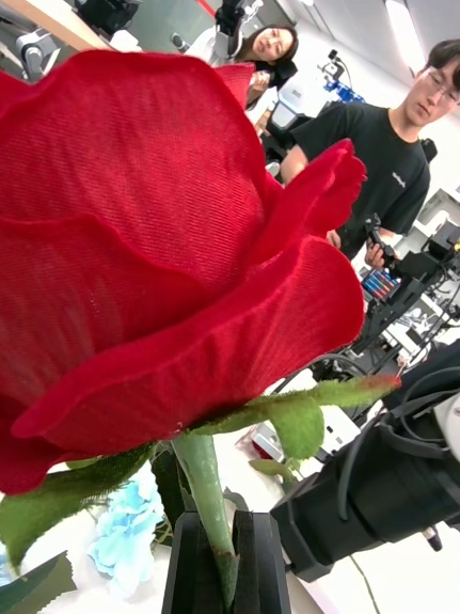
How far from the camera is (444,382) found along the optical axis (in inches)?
12.95

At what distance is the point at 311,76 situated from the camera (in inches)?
80.15

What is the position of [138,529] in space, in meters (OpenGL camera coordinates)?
(-0.099, -0.241, -0.445)

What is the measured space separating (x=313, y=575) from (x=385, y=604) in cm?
36.7

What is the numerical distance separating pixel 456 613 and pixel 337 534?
59.7 centimetres

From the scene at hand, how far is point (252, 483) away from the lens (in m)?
0.616

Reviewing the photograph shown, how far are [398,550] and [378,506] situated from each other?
48.1 cm

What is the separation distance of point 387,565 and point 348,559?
0.330 feet

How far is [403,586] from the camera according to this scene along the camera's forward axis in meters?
0.648

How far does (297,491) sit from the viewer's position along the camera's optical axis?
0.366 m

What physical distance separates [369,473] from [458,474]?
0.208 ft

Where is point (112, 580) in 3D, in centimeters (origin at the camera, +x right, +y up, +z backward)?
(-11.2, -26.1, -39.0)

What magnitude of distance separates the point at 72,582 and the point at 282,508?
18.7 cm

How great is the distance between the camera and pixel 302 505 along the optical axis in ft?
1.134

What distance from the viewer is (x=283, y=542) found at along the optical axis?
1.091ft

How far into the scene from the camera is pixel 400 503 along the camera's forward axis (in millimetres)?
313

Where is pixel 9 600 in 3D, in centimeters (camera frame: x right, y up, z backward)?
(-15.9, -21.1, -29.3)

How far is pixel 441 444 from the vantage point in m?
0.311
